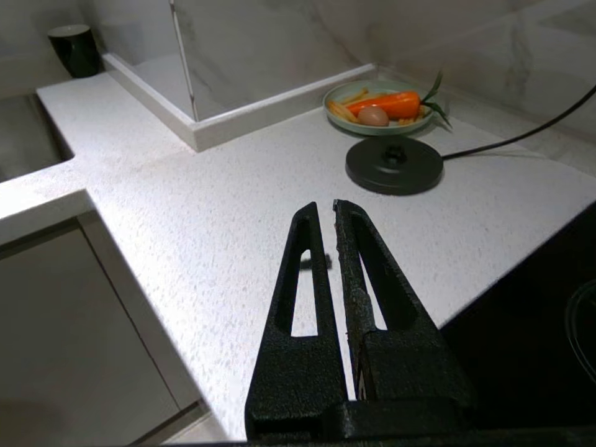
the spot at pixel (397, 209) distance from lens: 51 cm
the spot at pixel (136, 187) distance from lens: 58 cm
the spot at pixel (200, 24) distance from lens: 56 cm
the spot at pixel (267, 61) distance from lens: 65 cm
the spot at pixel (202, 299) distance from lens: 42 cm
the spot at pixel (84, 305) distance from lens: 69 cm
